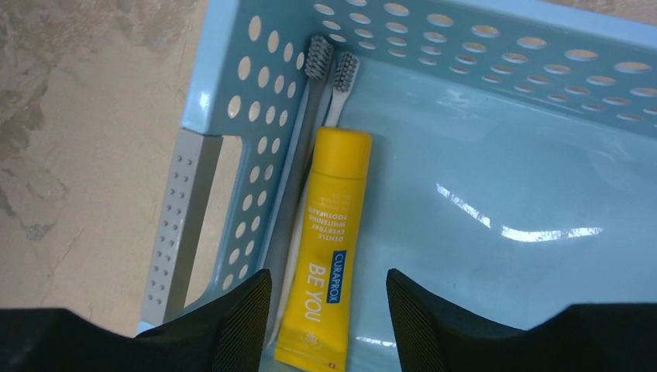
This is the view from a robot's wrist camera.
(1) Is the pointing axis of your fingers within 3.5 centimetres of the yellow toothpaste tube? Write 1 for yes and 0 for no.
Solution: 0
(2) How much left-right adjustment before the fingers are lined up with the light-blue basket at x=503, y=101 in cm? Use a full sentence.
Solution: The side offset from the fingertips to the light-blue basket works out to 8.9 centimetres right.
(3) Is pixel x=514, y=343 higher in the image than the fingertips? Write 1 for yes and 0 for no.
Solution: 0.
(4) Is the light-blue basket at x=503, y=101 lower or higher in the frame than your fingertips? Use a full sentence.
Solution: In the frame, the light-blue basket at x=503, y=101 appears higher than the fingertips.
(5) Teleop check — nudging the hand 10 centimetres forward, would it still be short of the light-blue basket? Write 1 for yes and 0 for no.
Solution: 0
